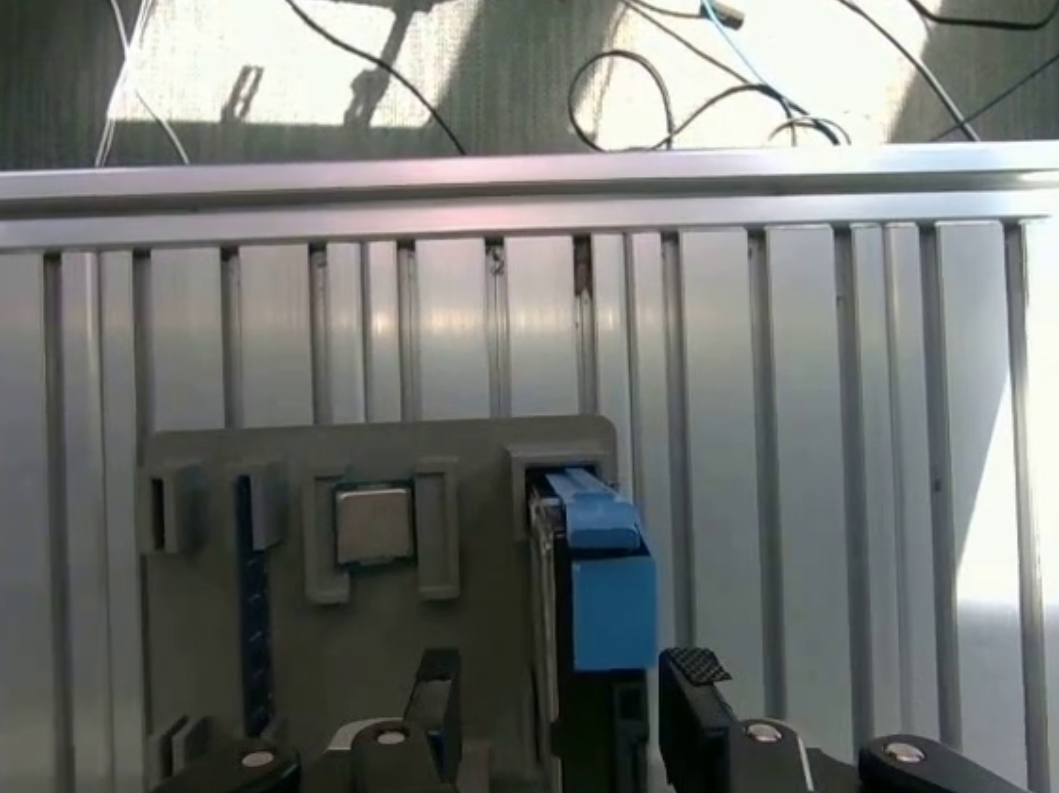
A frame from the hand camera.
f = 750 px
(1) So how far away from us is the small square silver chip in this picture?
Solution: It's about 31.8 cm away.
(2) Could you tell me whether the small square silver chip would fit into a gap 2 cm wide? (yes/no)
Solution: no
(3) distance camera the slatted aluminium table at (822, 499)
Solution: Close to 34.1 cm.
